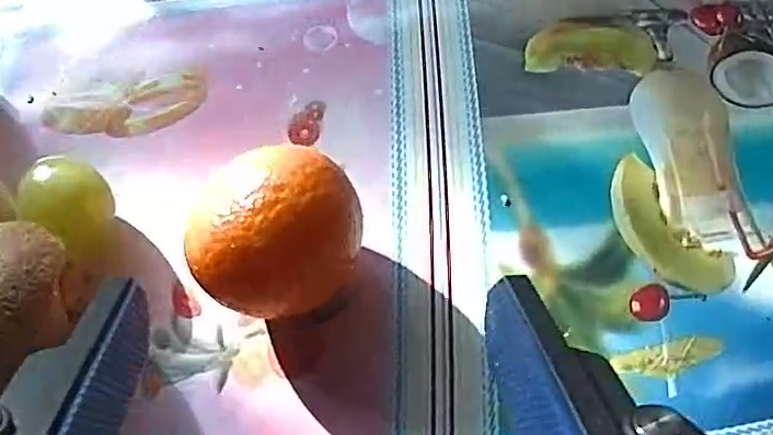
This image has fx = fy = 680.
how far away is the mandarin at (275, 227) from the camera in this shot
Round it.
~0.12 m.
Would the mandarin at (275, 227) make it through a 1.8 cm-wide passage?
No.
